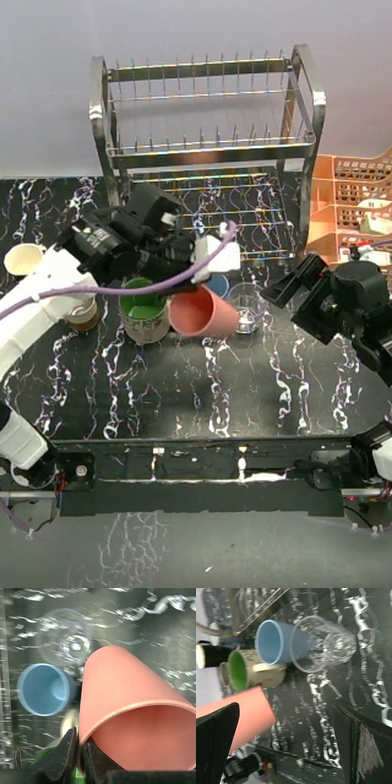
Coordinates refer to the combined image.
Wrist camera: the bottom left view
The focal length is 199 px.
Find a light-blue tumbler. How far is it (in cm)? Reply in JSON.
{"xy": [45, 687], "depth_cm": 36.6}
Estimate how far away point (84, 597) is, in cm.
36.6
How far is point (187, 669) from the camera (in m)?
0.34
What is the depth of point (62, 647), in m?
0.39
